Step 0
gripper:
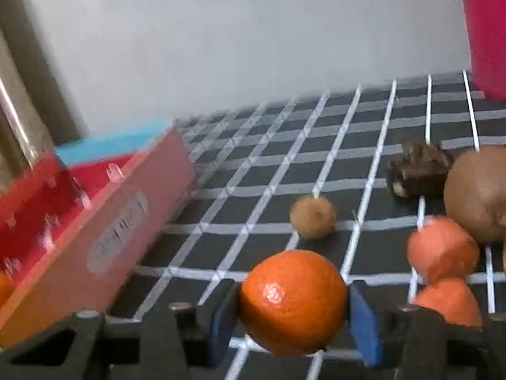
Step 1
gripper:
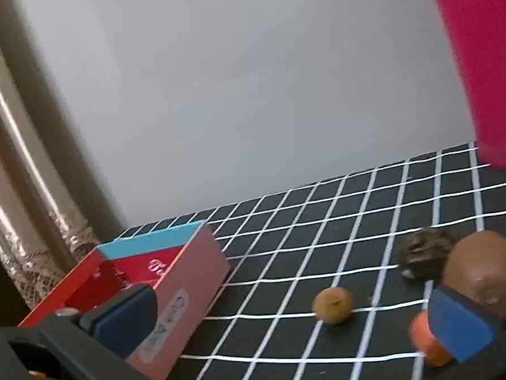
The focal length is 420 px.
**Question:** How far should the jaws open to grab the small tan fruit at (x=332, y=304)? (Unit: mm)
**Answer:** roughly 29 millimeters

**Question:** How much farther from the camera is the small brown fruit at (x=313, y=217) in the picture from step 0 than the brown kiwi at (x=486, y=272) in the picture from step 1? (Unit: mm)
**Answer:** 38 millimeters

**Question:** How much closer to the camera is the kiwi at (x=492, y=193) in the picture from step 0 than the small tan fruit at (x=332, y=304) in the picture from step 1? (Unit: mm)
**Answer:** 92 millimeters

